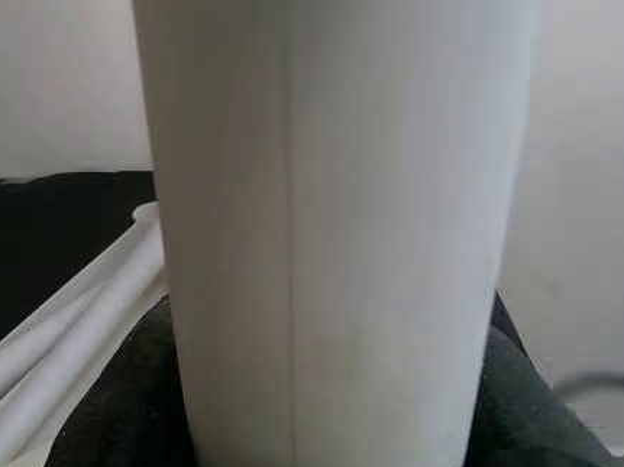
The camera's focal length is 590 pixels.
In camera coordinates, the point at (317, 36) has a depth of 51 millimeters.
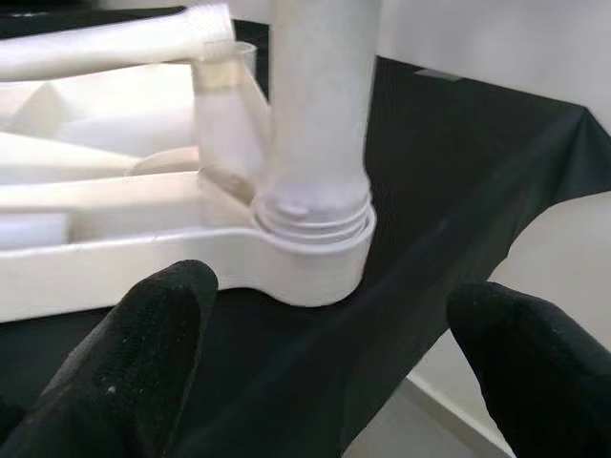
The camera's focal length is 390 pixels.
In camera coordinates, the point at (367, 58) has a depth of 153 millimeters.
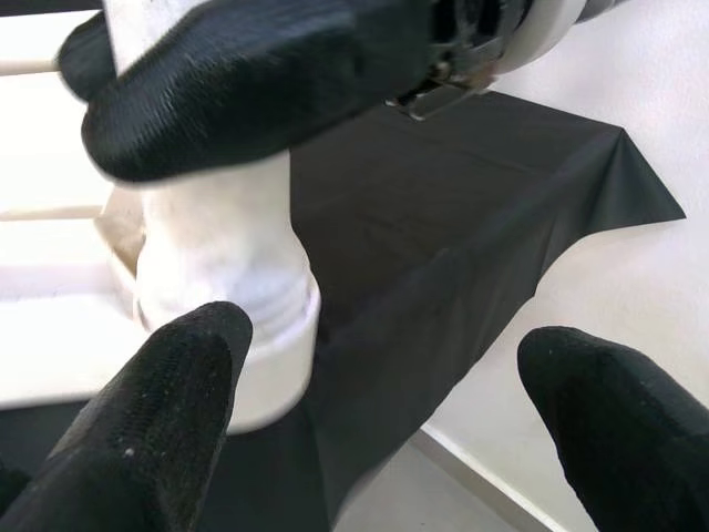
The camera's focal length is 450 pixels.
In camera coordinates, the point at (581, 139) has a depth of 442 millimeters.
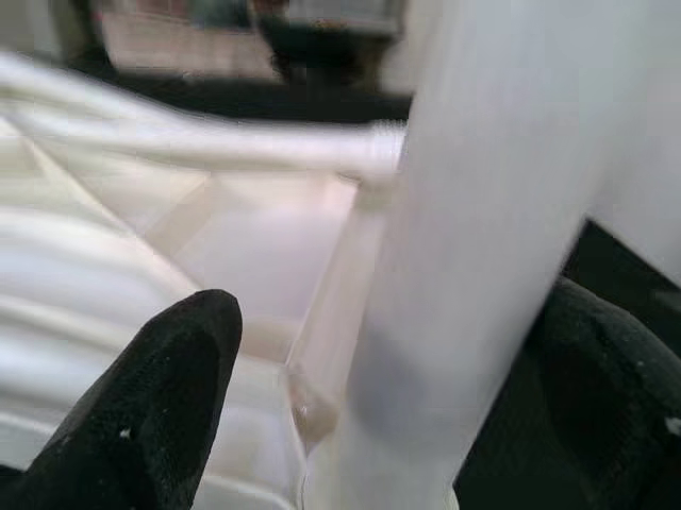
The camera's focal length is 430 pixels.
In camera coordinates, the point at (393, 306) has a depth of 85 millimeters.
